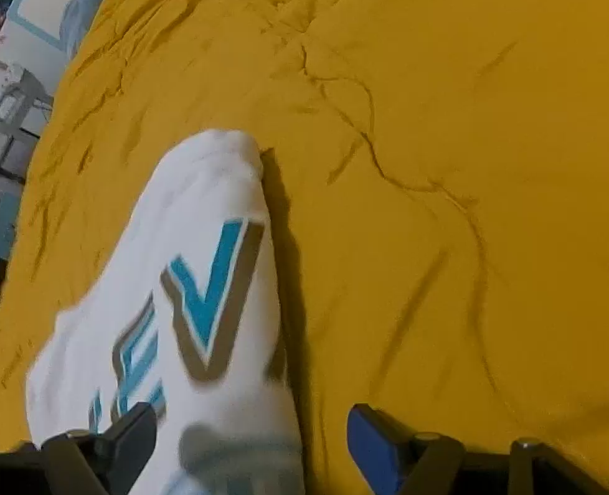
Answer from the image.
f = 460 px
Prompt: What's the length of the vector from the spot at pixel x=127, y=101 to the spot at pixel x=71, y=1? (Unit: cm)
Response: The vector from the spot at pixel x=127, y=101 to the spot at pixel x=71, y=1 has a length of 69.2 cm.

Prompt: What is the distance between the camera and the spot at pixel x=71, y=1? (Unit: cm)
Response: Relative to the camera, the spot at pixel x=71, y=1 sits at a depth of 104.3 cm.

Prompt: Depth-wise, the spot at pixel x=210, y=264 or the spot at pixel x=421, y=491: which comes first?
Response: Checking the spot at pixel x=210, y=264 against the spot at pixel x=421, y=491, the one with less depth is the spot at pixel x=421, y=491.

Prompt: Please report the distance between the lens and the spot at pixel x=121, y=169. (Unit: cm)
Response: The spot at pixel x=121, y=169 sits 50.9 cm from the camera.

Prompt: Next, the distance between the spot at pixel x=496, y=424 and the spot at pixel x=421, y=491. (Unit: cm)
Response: Measured in 3D, the distance from the spot at pixel x=496, y=424 to the spot at pixel x=421, y=491 is 5.6 cm.

